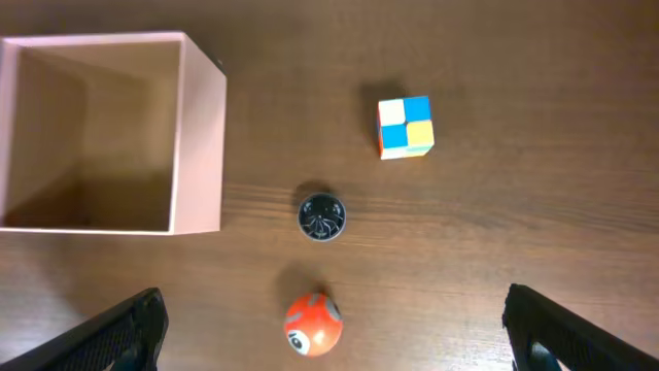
How far is the spot at pixel 282,68 from where the picture was taken?

Its depth is about 40.4 cm.

Checking: how far is the orange ball seen at 311,325 from my camera right now?

It's about 31.6 cm away.

Estimate the true distance between the coloured cube seen at 404,127 and the spot at pixel 328,175.

I'd say 10.3 cm.

For this image, determine the depth of the spot at pixel 478,29.

The camera is 38.7 cm from the spot at pixel 478,29.

distance the black ball seen at 321,215 and the orange ball seen at 311,325

approx 10.9 cm

What's the camera's distance to the black ball seen at 321,215?

Close to 36.0 cm.

From this vantage point, how far off is the spot at pixel 328,175?

Somewhere near 38.6 cm.

How far back from the lens is the coloured cube seen at 404,127?

Depth: 33.2 cm.

